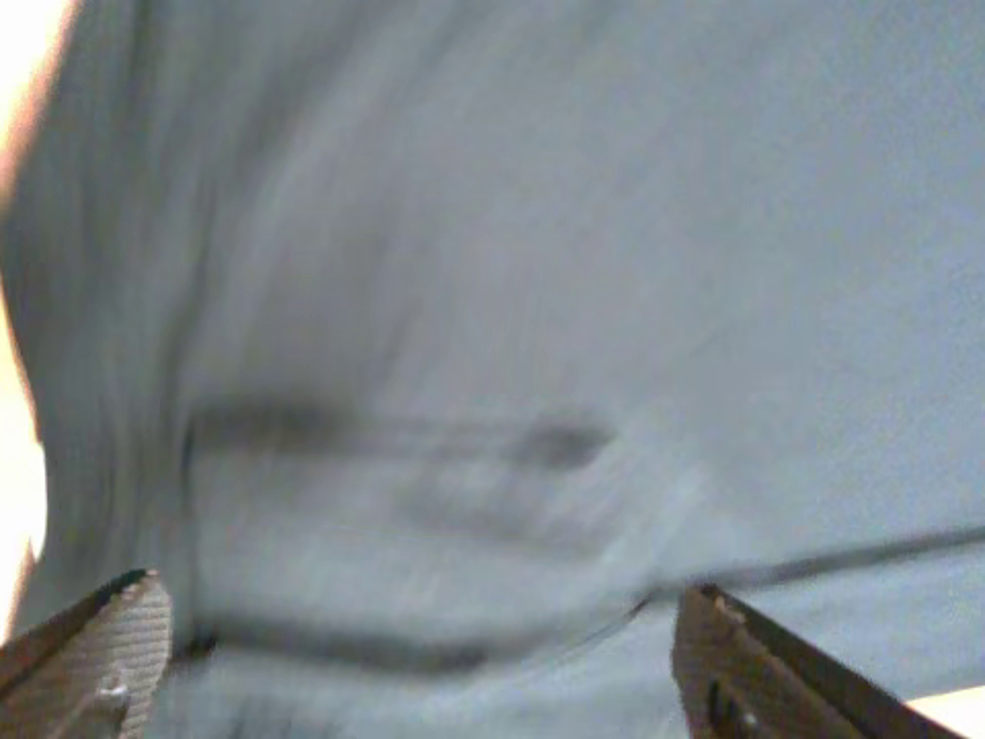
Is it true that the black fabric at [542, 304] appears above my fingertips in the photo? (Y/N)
Y.
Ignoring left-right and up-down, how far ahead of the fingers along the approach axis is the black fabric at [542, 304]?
Roughly 14.6 centimeters ahead of the tips.
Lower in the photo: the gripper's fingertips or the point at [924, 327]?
The gripper's fingertips are lower in the photo.
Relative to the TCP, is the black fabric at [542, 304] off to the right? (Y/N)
Y
